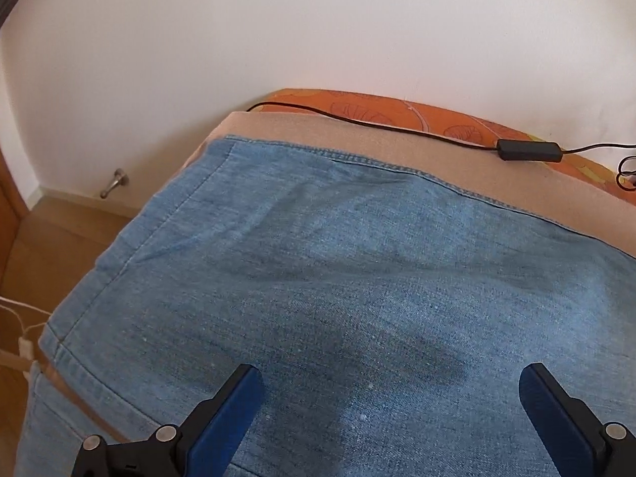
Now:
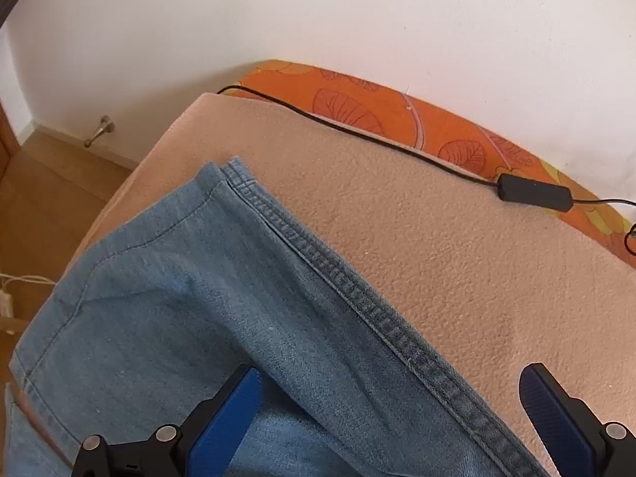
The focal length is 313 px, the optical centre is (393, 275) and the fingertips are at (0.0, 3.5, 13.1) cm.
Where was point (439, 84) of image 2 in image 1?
[430, 87]
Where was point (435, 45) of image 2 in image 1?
[421, 54]
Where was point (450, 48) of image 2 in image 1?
[434, 55]
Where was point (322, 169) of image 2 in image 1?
[353, 148]
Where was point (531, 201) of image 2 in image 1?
[528, 157]
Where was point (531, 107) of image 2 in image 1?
[509, 90]
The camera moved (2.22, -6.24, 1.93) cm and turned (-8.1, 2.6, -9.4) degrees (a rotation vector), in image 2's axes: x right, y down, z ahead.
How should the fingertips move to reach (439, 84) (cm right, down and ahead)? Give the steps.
In image 1: (430, 87)
Lens distortion: too large to triangulate
Estimated depth ≈ 25.4 cm
Right of the camera ≈ 4.3 cm
Down from the camera ≈ -18.1 cm
Offset = (right, down, depth) - fingertips = (4.3, -18.1, 25.4) - (0.0, 3.5, 13.1) = (4.3, -21.6, 12.3) cm
If I closed now, would that point be between the fingertips? no
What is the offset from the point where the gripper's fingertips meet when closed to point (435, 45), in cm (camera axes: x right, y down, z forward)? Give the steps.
In image 1: (421, 54)
Lens distortion: too large to triangulate
Estimated depth ≈ 22.2 cm
Right of the camera ≈ 3.7 cm
Down from the camera ≈ -20.6 cm
Offset = (right, down, depth) - fingertips = (3.7, -20.6, 22.2) - (0.0, 3.5, 13.1) = (3.7, -24.1, 9.1) cm
If I closed now, would that point be between the fingertips? no
